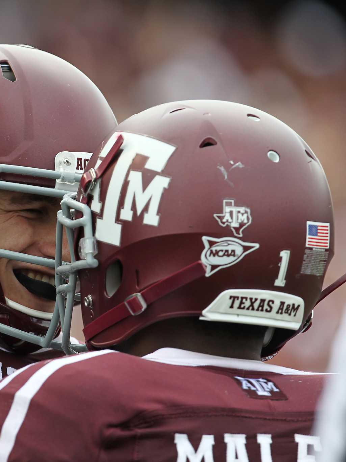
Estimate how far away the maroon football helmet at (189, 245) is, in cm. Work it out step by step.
Opposite edges: (75, 232), (334, 234)
Physical size ≈ 29.1 cm
Size in the image = √((334 - 75)² + (234 - 232)²) = 259 px
Focal length ≈ 7370 px
Depth = focal length × physical size / size in the image = 7370 × 29.1 / 259 = 828.1 cm
